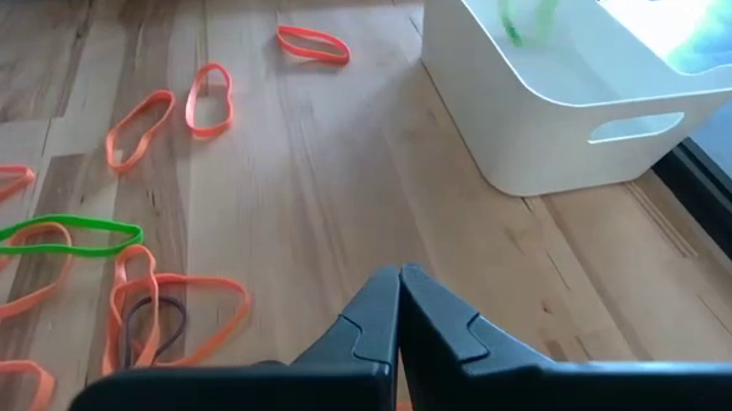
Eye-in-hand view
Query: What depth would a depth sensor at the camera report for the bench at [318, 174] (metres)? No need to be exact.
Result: roughly 0.27 m
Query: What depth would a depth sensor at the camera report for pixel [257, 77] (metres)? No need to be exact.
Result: roughly 0.33 m
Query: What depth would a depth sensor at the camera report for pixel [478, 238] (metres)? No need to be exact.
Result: roughly 0.24 m
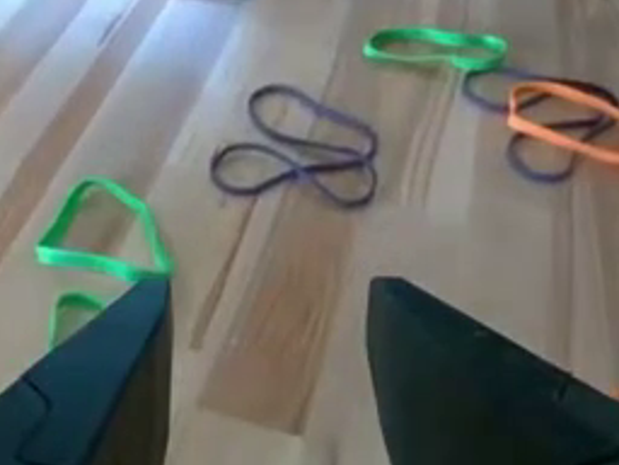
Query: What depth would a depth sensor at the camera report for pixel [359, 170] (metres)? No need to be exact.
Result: roughly 0.36 m
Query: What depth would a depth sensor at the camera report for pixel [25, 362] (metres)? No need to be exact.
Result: roughly 0.28 m
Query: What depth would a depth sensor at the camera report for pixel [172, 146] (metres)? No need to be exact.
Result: roughly 0.36 m
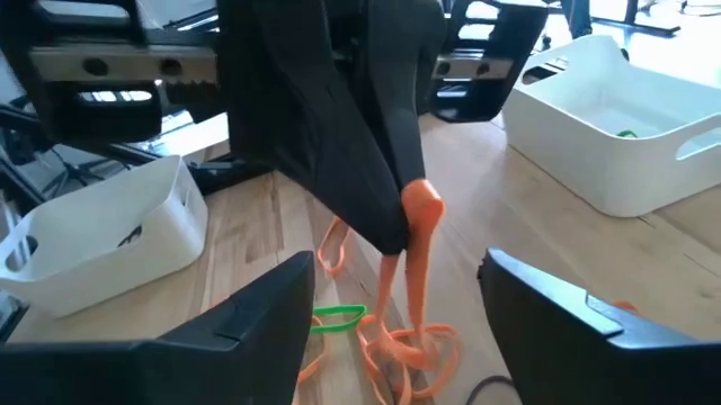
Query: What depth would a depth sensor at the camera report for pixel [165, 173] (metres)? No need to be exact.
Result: roughly 0.46 m
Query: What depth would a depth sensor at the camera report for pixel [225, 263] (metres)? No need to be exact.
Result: roughly 0.39 m
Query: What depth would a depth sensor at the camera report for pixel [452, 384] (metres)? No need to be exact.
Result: roughly 0.23 m
